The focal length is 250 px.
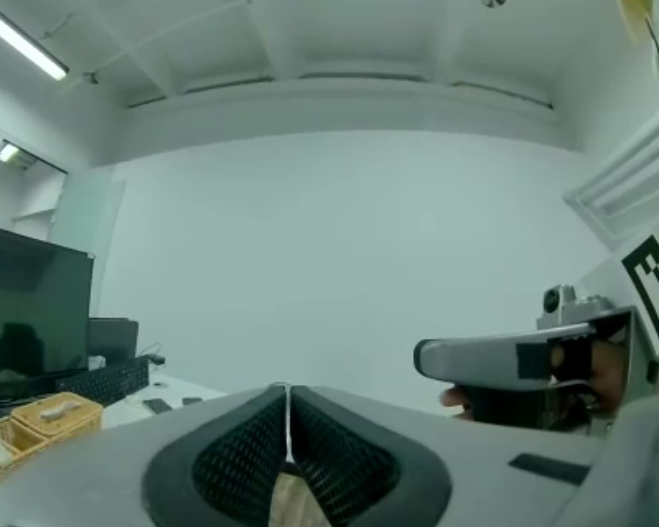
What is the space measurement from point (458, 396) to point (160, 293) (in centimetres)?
210.6

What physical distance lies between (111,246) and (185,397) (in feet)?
6.855

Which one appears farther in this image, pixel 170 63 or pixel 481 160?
pixel 170 63

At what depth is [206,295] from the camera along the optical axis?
5.411 feet

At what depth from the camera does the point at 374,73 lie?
7.165 ft

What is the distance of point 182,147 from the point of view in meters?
2.243

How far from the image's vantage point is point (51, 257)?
15.31 inches

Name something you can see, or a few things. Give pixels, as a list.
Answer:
- tissue box (50, 420)

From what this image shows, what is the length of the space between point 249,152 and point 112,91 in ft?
8.420

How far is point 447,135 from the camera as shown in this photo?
1793 mm

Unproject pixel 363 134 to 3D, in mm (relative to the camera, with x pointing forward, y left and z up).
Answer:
(1857, -290, 1012)

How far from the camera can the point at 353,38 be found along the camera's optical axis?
1.937m

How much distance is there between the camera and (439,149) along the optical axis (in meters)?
1.766

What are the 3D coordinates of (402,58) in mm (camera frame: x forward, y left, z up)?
(2114, -820, 2046)

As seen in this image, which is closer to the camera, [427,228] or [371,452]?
[371,452]

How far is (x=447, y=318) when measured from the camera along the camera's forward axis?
1.481 m

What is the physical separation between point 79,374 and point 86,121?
3368mm

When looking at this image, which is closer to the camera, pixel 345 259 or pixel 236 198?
pixel 345 259
